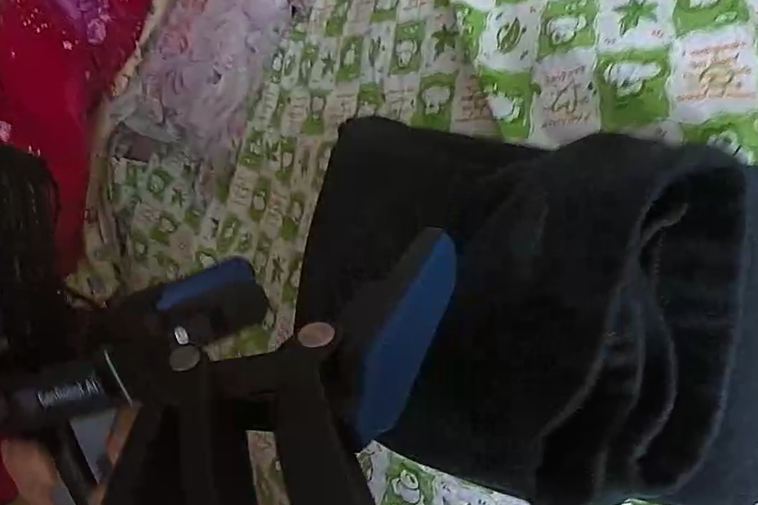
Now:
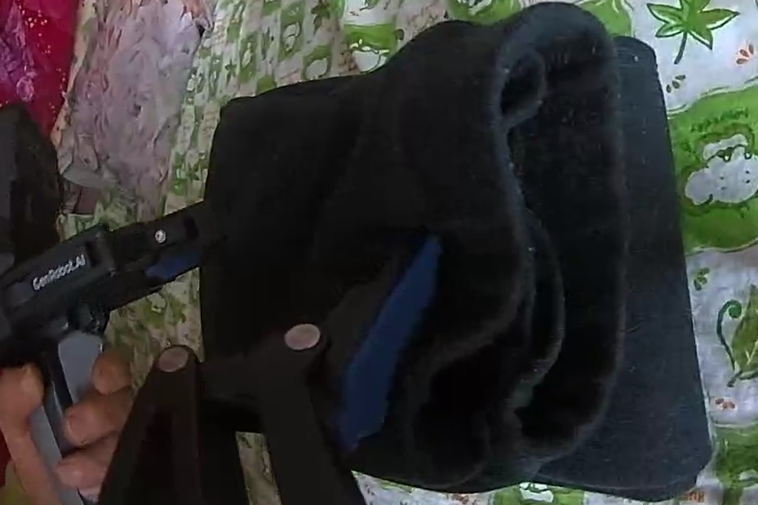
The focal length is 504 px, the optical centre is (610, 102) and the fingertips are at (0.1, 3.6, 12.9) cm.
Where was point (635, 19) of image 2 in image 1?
out of view
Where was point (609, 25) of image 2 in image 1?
[748, 141]
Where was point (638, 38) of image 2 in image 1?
out of view
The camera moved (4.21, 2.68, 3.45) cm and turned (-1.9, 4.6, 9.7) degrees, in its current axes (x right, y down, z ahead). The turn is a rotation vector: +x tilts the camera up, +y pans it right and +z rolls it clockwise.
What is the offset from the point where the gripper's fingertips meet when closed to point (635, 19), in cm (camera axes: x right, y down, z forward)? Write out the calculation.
Same point in image 1: out of view, so can't triangulate
Depth by eye ≈ 16.5 cm
Right of the camera = (x − centre x) × depth / focal length = (635 − 610) × 16.5 / 504 = 0.8 cm
Down from the camera = (y − centre y) × depth / focal length = (19 − 102) × 16.5 / 504 = -2.7 cm
From the fingertips = (right, down, depth) − fingertips = (0.8, -2.7, 16.5) − (0.1, 3.6, 12.9) = (0.7, -6.3, 3.6) cm
Between the fingers? no
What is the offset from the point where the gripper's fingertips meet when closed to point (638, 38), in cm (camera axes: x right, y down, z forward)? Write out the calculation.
Same point in image 1: out of view, so can't triangulate
Depth by eye ≈ 16.1 cm
Right of the camera = (x − centre x) × depth / focal length = (638 − 610) × 16.1 / 504 = 0.9 cm
Down from the camera = (y − centre y) × depth / focal length = (38 − 102) × 16.1 / 504 = -2.0 cm
From the fingertips = (right, down, depth) − fingertips = (0.9, -2.0, 16.1) − (0.1, 3.6, 12.9) = (0.8, -5.6, 3.2) cm
Between the fingers? no
